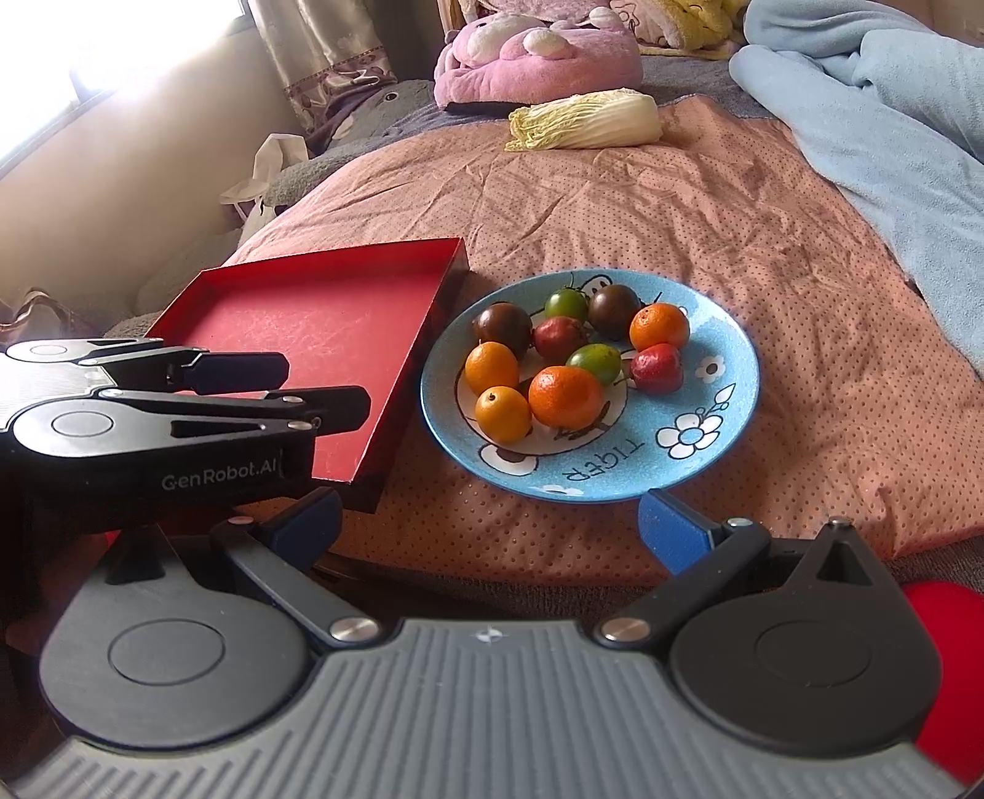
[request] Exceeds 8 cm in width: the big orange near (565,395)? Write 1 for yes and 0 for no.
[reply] 0
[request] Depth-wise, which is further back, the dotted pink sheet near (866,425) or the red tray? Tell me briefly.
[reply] Probably the red tray.
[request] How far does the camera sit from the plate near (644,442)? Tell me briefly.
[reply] 24.5 cm, roughly.
